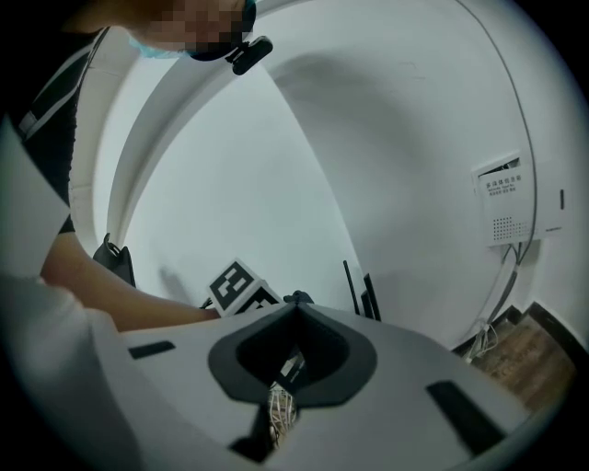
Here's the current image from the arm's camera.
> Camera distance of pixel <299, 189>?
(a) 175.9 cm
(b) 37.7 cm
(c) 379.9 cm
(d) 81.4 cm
b
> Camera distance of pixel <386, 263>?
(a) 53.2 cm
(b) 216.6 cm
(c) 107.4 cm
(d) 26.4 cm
d
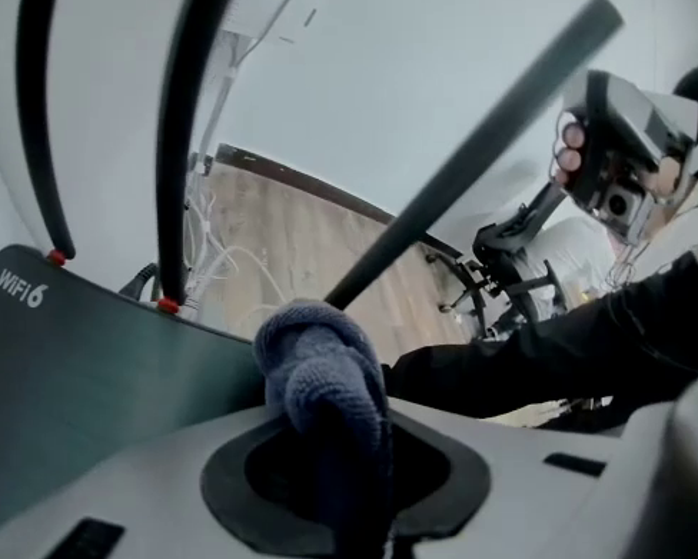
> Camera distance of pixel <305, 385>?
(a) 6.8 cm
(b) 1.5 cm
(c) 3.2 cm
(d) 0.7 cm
a
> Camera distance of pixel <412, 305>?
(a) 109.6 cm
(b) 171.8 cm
a
